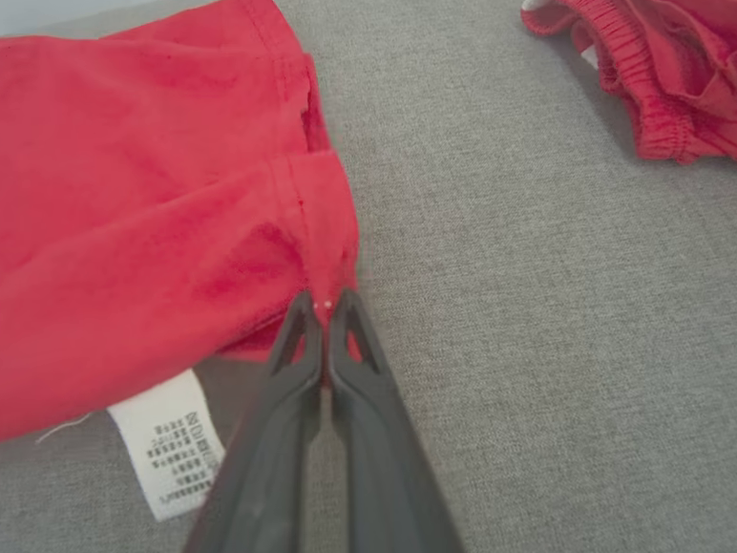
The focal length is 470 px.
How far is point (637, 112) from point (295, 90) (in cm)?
15.1

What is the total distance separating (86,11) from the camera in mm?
484

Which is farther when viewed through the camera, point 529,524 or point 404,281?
point 404,281

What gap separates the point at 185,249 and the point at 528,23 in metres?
0.225

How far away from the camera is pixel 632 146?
0.717ft

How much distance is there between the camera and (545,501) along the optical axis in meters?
0.145

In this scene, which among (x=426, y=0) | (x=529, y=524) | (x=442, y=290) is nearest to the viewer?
(x=529, y=524)

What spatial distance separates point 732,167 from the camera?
0.212 meters

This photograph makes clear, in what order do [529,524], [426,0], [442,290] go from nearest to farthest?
1. [529,524]
2. [442,290]
3. [426,0]

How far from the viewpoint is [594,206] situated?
0.657ft

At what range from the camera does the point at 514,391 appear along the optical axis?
162 mm

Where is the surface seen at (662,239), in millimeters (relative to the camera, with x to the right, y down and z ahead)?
(116, -15, 192)

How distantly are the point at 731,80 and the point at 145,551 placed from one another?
25.8 centimetres

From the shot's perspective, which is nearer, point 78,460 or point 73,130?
point 78,460

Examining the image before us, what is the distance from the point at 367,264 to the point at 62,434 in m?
0.124

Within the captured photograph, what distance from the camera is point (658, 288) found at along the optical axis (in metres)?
0.180

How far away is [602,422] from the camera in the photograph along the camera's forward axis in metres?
0.156

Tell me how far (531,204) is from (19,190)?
0.726 feet

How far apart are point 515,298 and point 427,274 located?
0.111 feet

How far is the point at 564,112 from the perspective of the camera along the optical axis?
23.2 cm

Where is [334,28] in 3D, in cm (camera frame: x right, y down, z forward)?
(-2.1, -15.0, 28.7)

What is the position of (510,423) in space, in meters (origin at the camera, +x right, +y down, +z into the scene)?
(0.046, 0.048, 0.156)

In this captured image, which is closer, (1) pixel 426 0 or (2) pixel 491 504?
(2) pixel 491 504
